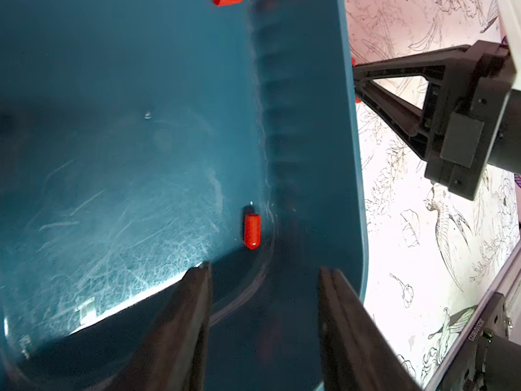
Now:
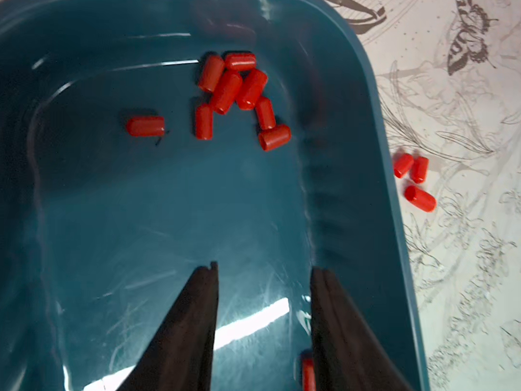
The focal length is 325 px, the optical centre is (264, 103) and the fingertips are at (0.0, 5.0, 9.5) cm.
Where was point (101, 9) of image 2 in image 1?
out of view
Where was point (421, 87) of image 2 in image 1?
out of view
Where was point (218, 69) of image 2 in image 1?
out of view
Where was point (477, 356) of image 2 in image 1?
[383, 234]
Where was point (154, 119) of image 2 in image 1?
out of view
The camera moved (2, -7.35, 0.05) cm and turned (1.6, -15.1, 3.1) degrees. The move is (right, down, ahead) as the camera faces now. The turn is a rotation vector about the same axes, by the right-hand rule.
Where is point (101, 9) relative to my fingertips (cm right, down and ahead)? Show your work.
Match in image 1: out of view, so can't triangulate
Depth ≈ 11.2 cm
Right of the camera ≈ -5.6 cm
Down from the camera ≈ -3.0 cm
Offset = (right, down, depth) - fingertips = (-5.6, -3.0, 11.2) - (0.0, 5.0, 9.5) = (-5.6, -8.0, 1.7) cm
Between the fingers? no
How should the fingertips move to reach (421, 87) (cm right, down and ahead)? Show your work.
Match in image 1: out of view, so can't triangulate
Depth ≈ 25.4 cm
Right of the camera = (x - centre x) × depth / focal length = (421 - 264) × 25.4 / 325 = 12.3 cm
Down from the camera = (y - centre y) × depth / focal length = (87 - 103) × 25.4 / 325 = -1.3 cm
Offset = (right, down, depth) - fingertips = (12.3, -1.3, 25.4) - (0.0, 5.0, 9.5) = (12.3, -6.3, 15.9) cm
Between the fingers? no
